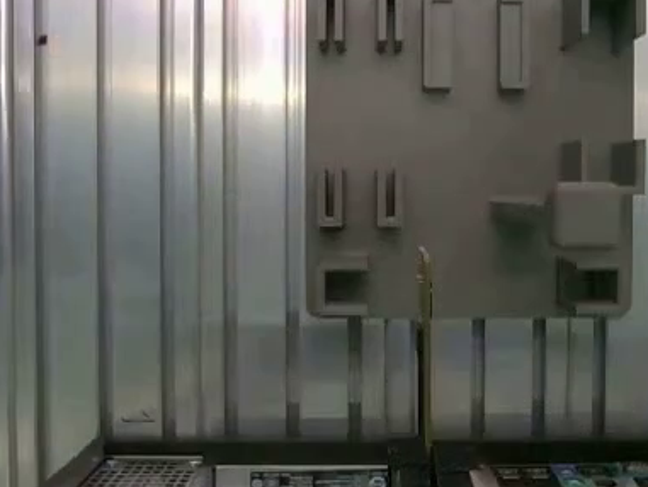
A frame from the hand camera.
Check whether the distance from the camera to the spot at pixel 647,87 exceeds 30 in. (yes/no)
No
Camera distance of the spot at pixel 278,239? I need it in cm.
Depth: 43.4 cm.
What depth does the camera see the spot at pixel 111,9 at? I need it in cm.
Depth: 43.1 cm.
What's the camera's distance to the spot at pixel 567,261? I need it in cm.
Roughly 40.2 cm.
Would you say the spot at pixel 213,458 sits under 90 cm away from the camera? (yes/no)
Yes
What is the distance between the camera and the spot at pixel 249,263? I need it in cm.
I'd estimate 43.6 cm.
